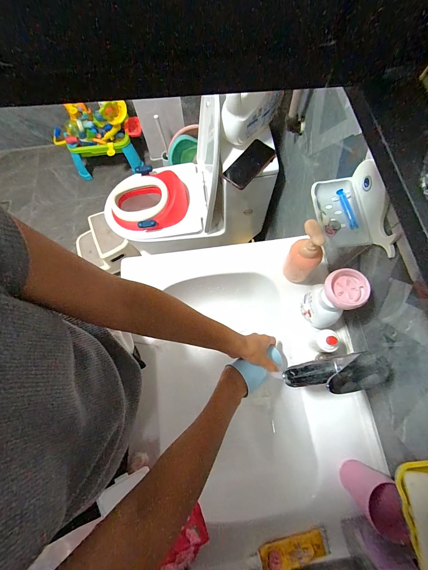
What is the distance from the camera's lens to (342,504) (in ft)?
1.365

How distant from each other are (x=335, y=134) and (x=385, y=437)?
0.556 m

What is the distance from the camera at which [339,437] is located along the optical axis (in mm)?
472

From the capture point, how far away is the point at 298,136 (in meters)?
0.596

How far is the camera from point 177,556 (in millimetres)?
347

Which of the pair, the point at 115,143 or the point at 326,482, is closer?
the point at 326,482

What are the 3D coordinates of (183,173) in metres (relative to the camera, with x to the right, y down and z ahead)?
(-0.133, -0.480, 1.029)

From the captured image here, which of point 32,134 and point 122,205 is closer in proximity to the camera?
point 122,205

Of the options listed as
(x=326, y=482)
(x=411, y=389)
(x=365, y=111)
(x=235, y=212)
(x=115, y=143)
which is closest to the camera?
(x=365, y=111)

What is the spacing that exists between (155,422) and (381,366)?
0.408m

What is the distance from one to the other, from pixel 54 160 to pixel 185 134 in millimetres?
913

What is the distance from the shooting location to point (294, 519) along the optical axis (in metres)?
0.412

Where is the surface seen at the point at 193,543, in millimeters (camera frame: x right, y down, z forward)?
(-31, 383, 353)

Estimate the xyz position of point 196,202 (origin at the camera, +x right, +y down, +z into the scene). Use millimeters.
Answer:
(-75, -352, 1022)

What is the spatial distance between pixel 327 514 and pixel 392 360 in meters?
0.291

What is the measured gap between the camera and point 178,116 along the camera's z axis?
120.6cm

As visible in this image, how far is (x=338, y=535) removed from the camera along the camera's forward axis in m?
0.400

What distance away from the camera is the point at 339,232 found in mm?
406

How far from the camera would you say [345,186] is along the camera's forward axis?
0.414m

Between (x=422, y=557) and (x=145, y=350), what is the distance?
0.476 meters

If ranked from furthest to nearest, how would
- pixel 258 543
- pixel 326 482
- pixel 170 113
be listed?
pixel 170 113, pixel 326 482, pixel 258 543

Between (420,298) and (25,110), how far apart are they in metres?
1.960

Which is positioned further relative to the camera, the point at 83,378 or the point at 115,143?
the point at 115,143
